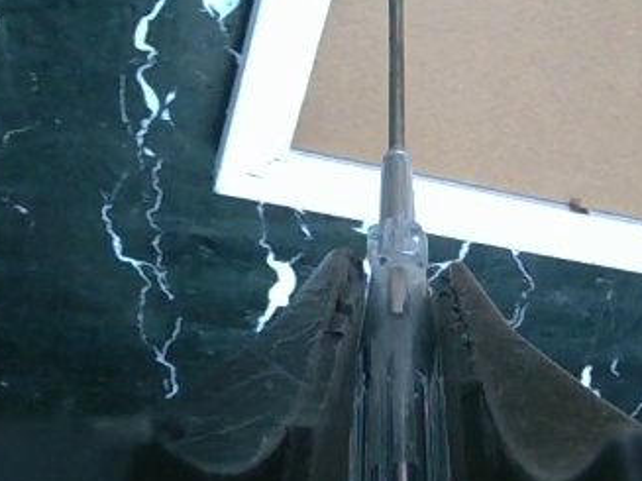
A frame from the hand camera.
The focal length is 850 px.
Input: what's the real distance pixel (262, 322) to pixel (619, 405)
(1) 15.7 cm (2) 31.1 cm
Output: 1
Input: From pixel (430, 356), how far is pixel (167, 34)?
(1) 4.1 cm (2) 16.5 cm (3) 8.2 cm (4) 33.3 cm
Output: 2
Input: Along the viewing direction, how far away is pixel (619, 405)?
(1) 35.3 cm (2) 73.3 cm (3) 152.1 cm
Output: 1
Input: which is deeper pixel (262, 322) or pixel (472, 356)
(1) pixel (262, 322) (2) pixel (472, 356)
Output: 1
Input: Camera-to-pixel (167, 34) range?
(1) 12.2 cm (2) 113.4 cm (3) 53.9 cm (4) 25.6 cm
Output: 4
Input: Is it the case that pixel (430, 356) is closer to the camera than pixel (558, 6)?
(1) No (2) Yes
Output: 2
